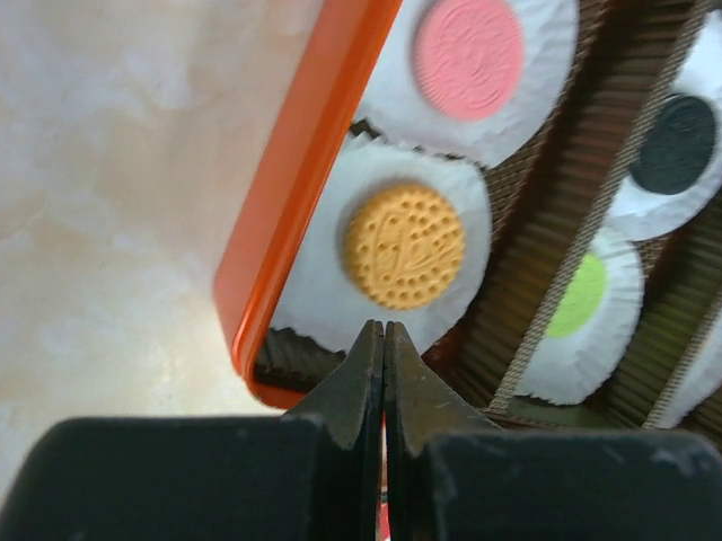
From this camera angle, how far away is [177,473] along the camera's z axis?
32mm

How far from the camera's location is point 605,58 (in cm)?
18.1

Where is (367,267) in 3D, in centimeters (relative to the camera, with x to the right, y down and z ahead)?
(0.3, -0.1, 18.1)

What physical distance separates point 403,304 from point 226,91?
9.8 centimetres

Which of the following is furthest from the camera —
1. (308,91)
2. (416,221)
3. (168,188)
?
(416,221)

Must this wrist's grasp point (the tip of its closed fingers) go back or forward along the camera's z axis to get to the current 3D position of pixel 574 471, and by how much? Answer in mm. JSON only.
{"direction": "back", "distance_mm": 118}

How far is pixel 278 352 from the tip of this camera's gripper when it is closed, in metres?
0.04

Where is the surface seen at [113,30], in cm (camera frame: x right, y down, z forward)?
(-7.1, -6.9, 14.2)

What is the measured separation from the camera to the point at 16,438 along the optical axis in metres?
0.17

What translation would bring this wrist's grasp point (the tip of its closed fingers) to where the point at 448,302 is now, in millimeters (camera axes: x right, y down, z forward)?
(29, -6, 54)

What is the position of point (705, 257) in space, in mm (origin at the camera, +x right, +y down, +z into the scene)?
(167, -6, 226)

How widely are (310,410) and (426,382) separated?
0.03 meters

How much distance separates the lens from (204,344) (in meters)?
0.18

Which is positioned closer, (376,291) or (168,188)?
(168,188)

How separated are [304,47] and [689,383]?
29.6 cm

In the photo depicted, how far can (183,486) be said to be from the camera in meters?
0.03

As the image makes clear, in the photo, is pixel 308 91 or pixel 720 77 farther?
pixel 720 77

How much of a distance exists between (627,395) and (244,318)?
8.36 inches

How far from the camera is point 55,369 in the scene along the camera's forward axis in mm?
168

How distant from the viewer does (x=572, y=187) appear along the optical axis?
18.1cm

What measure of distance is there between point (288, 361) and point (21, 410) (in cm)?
9.5

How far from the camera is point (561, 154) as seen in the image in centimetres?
18.8

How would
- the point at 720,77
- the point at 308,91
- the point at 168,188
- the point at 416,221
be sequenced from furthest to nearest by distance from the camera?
the point at 720,77 > the point at 416,221 > the point at 168,188 > the point at 308,91

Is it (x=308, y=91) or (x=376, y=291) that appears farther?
(x=376, y=291)

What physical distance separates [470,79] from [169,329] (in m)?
0.14

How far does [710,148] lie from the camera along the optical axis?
220mm

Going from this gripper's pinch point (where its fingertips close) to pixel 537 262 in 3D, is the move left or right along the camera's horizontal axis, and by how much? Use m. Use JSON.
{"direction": "right", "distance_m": 0.061}
